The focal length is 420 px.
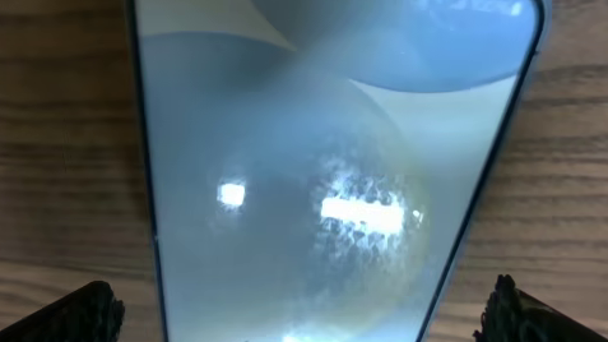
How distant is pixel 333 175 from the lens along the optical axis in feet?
0.294

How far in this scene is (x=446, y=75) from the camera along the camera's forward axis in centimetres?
7.7

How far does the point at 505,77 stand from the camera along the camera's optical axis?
0.076 metres

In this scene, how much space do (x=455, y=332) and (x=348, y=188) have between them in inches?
2.88

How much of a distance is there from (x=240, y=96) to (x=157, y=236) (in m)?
0.044

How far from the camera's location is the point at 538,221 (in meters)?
0.107

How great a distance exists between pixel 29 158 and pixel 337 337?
9.2cm

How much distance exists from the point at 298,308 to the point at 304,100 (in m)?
0.060

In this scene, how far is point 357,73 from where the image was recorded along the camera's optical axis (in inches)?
3.04

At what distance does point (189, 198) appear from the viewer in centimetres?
9.4

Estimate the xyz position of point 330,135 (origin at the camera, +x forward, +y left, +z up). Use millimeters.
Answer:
(84, -5, 7)

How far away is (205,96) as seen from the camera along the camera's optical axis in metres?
0.081

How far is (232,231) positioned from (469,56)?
0.064m

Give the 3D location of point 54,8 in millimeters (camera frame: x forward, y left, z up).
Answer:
(80, 49, 32)

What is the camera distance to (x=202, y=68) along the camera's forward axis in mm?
78

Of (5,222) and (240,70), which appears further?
(5,222)

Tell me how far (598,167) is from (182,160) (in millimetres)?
97

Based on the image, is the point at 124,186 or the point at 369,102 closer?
the point at 369,102

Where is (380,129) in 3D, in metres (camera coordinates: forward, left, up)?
(0.083, -0.015, 0.008)

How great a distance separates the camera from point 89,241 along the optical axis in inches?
4.48
